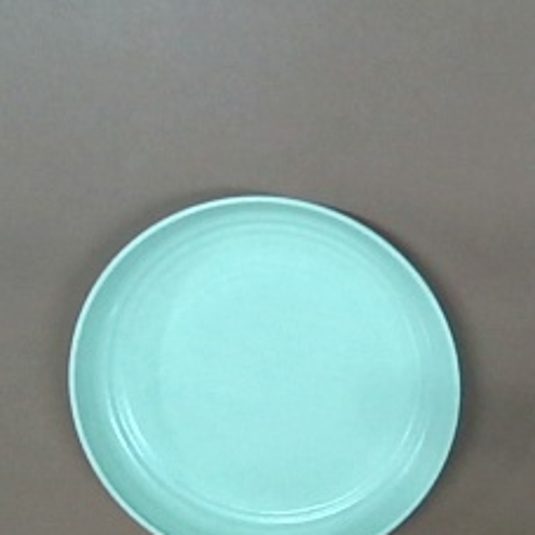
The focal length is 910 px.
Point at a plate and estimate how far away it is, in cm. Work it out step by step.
Location: (266, 381)
Edges: (71, 383), (458, 383)
Size in pixels = 458 - 71 = 387 px
True size ≈ 19.9 cm
Depth = focal length × true size / size in pixels = 910 × 19.9 / 387 = 46.8 cm
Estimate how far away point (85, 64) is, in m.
0.45
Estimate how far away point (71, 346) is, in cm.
48.5
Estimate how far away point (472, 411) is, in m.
0.49
